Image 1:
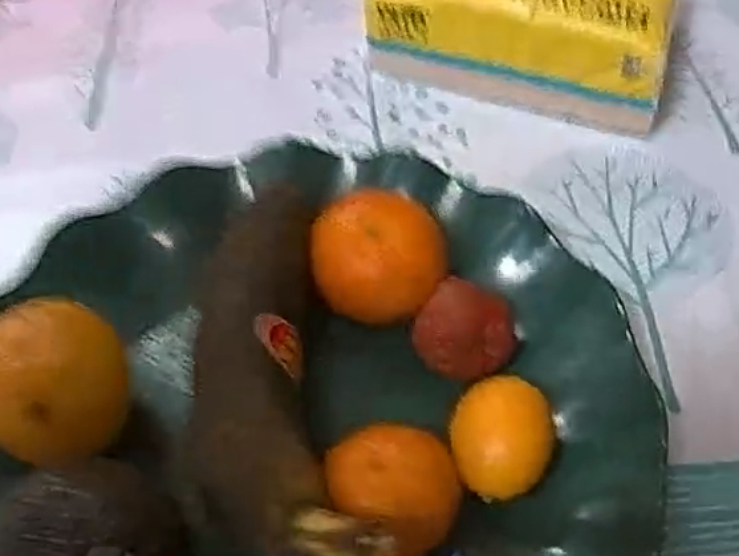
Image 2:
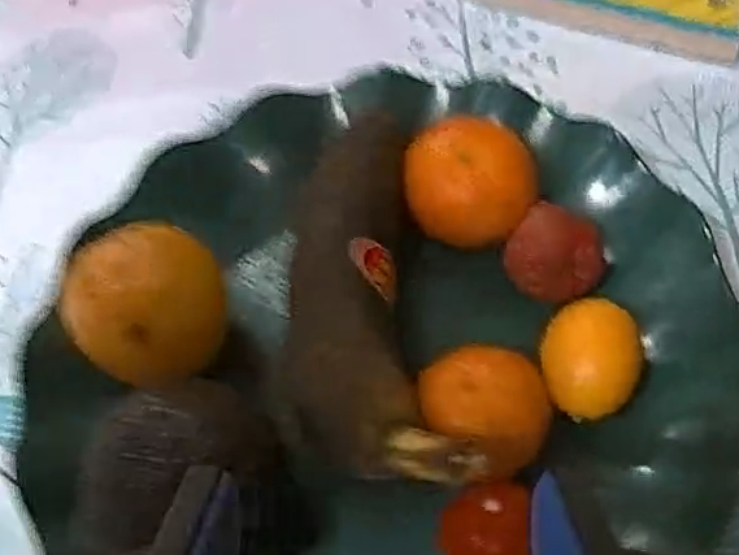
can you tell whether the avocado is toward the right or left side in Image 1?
Left.
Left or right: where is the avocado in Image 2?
Left.
